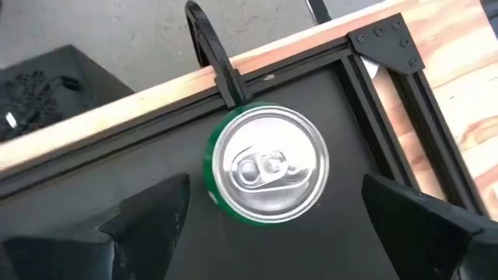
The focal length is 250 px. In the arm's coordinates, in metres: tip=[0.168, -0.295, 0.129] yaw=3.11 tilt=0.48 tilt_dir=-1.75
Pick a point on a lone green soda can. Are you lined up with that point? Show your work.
Lone green soda can: at (267, 165)
Spot straight below the gripper: (273, 184)
Gap right in the picture ≈ -0.002 m
Gap up in the picture ≈ 0.009 m
Picture right, in the arm's axes = (cos(yaw), sin(yaw)) = (cos(3.11), sin(3.11)) = (-1.000, 0.032)
Picture up, in the arm's axes = (-sin(yaw), cos(yaw)) = (-0.032, -1.000)
Move = gap right · picture right + gap up · picture up = -0.002 · (-1.000, 0.032) + 0.009 · (-0.032, -1.000) = (0.002, -0.009) m
Target = tip + move = (0.168, -0.295) + (0.002, -0.009) = (0.170, -0.304) m
Length of the move = √(0.002² + (-0.009)²) = 0.009 m
Lined up (within 0.02 m)? 0.009 < 0.02, so yes
